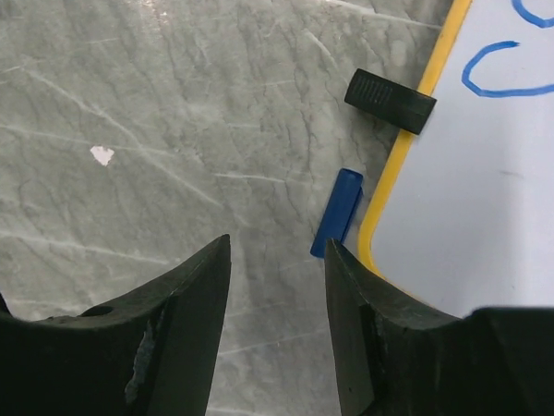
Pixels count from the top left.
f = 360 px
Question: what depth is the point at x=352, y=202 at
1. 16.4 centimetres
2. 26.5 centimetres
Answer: 1

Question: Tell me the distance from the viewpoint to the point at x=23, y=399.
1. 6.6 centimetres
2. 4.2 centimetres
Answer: 2

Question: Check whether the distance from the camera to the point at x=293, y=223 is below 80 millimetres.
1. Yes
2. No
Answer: 2

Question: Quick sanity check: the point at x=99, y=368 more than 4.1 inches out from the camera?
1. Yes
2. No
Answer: 2

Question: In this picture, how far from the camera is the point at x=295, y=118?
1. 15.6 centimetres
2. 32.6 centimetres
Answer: 1

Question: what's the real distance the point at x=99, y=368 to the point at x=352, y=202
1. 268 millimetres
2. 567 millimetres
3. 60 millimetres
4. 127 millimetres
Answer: 4

